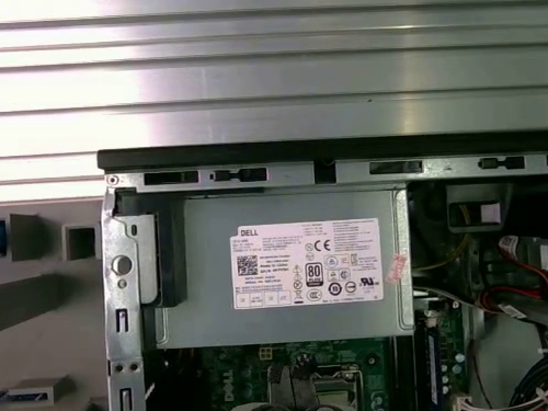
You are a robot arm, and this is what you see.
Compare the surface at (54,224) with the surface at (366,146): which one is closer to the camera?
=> Comparing the surface at (54,224) with the surface at (366,146), the nearer to the camera is the surface at (366,146).
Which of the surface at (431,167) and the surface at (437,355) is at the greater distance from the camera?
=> Of the surface at (431,167) and the surface at (437,355), the one sitting further away is the surface at (437,355).
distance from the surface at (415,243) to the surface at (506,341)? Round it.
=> The actual distance between the surface at (415,243) and the surface at (506,341) is close to 0.12 m.
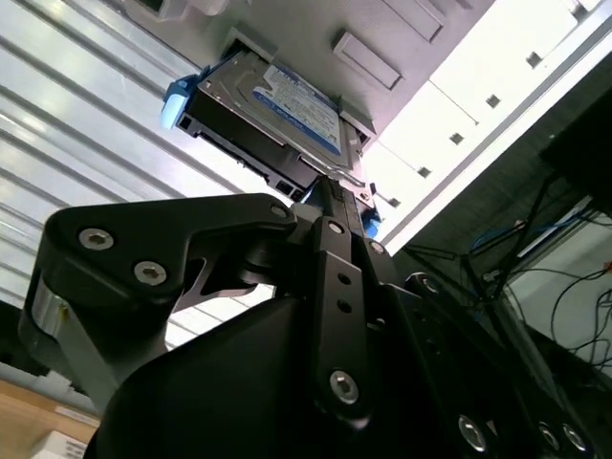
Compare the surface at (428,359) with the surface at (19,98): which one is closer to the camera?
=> Comparing the surface at (428,359) with the surface at (19,98), the nearer to the camera is the surface at (428,359).
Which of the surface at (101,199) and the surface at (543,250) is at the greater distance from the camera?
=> Of the surface at (101,199) and the surface at (543,250), the one sitting further away is the surface at (543,250).
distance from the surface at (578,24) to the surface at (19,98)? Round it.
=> The actual distance between the surface at (578,24) and the surface at (19,98) is close to 0.45 m.
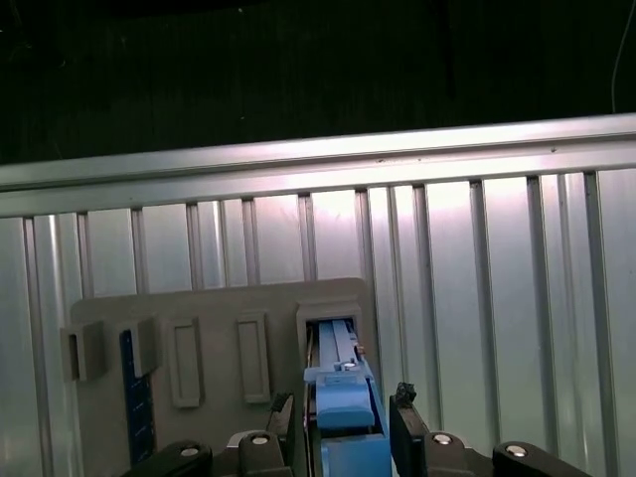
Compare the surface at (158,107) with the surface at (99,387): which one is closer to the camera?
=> Comparing the surface at (158,107) with the surface at (99,387), the nearer to the camera is the surface at (99,387).
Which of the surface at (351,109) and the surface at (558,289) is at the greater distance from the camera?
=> Of the surface at (351,109) and the surface at (558,289), the one sitting further away is the surface at (351,109).
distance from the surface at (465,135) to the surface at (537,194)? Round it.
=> The actual distance between the surface at (465,135) and the surface at (537,194) is close to 0.06 m.
